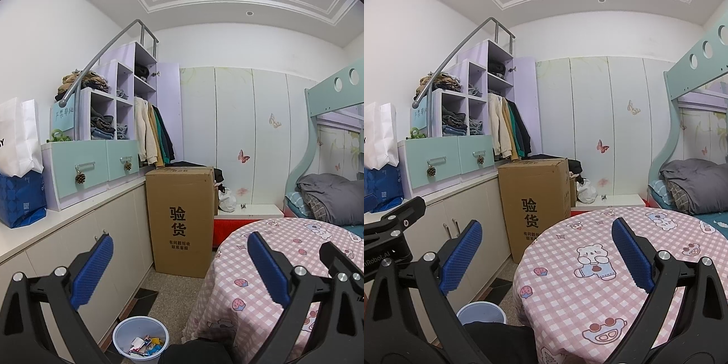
The actual distance between the point at <223, 264> and the tall cardboard box seen at <182, 218> is close to 748 mm.
The point at <179, 172> lies at a distance from the long white cabinet seen at <71, 224> of about 740 mm.
Seen from the camera, the long white cabinet seen at <71, 224> lies at a depth of 536 mm.
